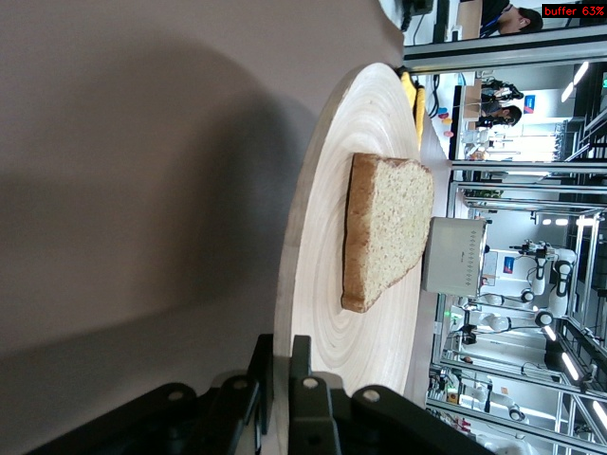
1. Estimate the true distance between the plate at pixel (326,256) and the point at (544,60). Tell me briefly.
That's roughly 55.1 cm.
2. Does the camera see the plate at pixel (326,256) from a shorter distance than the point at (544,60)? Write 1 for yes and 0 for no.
1
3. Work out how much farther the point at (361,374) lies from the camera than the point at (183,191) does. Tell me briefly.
7.7 cm behind.
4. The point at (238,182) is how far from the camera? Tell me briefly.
Its depth is about 26.5 cm.
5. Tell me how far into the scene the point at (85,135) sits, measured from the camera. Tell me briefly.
I'd estimate 16.1 cm.
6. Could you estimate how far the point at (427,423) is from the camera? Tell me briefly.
That's 9.8 cm.
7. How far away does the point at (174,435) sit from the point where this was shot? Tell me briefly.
10.7 cm or so.
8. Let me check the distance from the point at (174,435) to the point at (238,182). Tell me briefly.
About 18.4 cm, straight-line.
